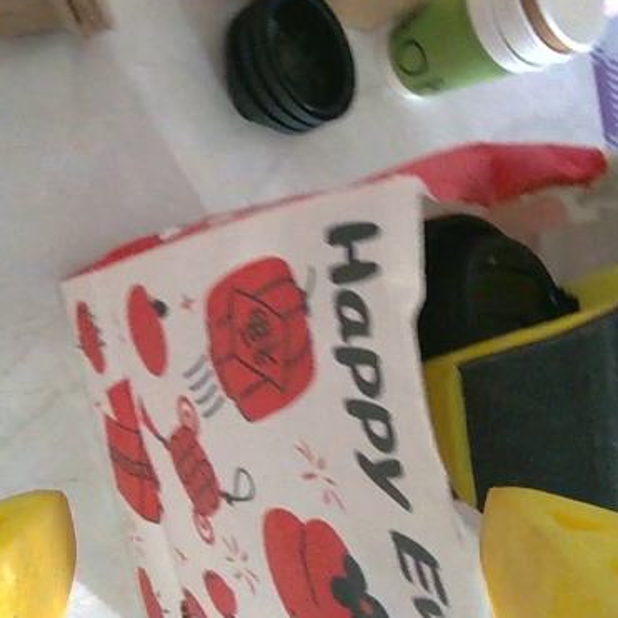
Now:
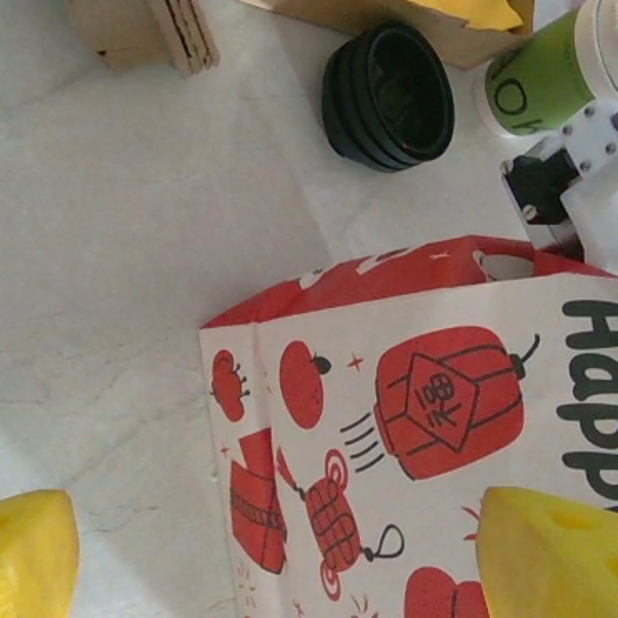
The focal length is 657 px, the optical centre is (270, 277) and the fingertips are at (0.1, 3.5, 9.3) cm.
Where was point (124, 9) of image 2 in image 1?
out of view
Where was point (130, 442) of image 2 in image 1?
[45, 416]
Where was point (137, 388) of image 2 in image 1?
[47, 360]
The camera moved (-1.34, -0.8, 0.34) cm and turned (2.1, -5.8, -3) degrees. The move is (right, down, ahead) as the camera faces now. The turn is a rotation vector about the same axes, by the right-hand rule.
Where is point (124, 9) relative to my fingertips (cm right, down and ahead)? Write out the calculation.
Match in image 1: out of view, so can't triangulate
Estimated depth: about 28.8 cm
Right of the camera = (x - centre x) * depth / focal length = (124 - 270) * 28.8 / 657 = -6.4 cm
Down from the camera = (y - centre y) * depth / focal length = (9 - 277) * 28.8 / 657 = -11.7 cm
From the fingertips = (right, down, depth) - fingertips = (-6.4, -11.7, 28.8) - (0.1, 3.5, 9.3) = (-6.5, -15.2, 19.5) cm
Would closing now pinch that exact spot? no
